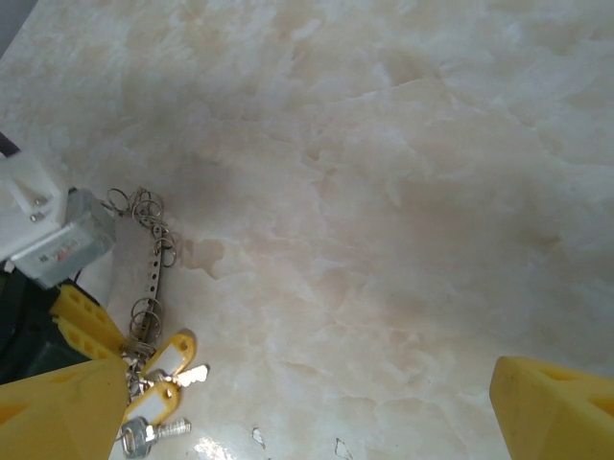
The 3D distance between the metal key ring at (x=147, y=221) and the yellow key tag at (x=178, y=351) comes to 11.6 centimetres.
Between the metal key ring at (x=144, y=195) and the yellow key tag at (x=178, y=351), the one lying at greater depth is the metal key ring.
